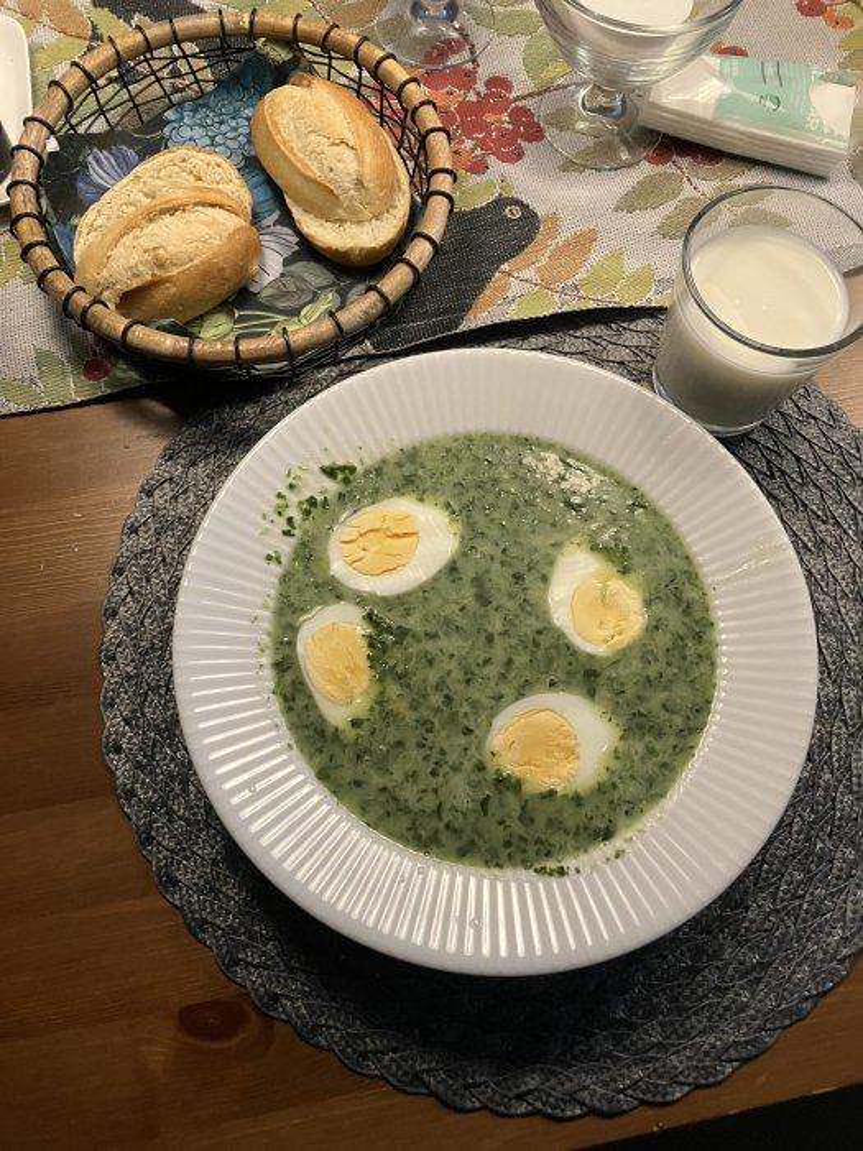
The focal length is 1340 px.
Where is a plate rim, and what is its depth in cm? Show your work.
Location: (443, 865)
Edge pixels: (438, 969), (531, 352)
Size in the image = √((531 − 438)² + (969 − 352)²) = 624 px
True size ≈ 23.4 cm
Depth = focal length × true size ÷ size in the image = 1340 × 23.4 ÷ 624 = 50.2 cm
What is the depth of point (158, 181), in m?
0.620
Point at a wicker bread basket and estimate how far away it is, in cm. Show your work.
Location: (206, 63)
Edge pixels: (15, 161), (452, 175)
Size in the image = √((452 − 15)² + (175 − 161)²) = 437 px
True size ≈ 20.7 cm
Depth = focal length × true size ÷ size in the image = 1340 × 20.7 ÷ 437 = 63.5 cm
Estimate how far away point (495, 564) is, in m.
0.564
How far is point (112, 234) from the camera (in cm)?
59.8
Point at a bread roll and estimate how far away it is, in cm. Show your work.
Location: (332, 168)
Edge pixels: (283, 86), (385, 254)
Size in the image = √((385 − 283)² + (254 − 86)²) = 197 px
True size ≈ 9.1 cm
Depth = focal length × true size ÷ size in the image = 1340 × 9.1 ÷ 197 = 61.9 cm
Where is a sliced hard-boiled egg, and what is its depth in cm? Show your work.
Location: (551, 742)
Edge pixels: (485, 742), (615, 742)
Size in the image = 615 − 485 = 130 px
True size ≈ 5.2 cm
Depth = focal length × true size ÷ size in the image = 1340 × 5.2 ÷ 130 = 53.6 cm
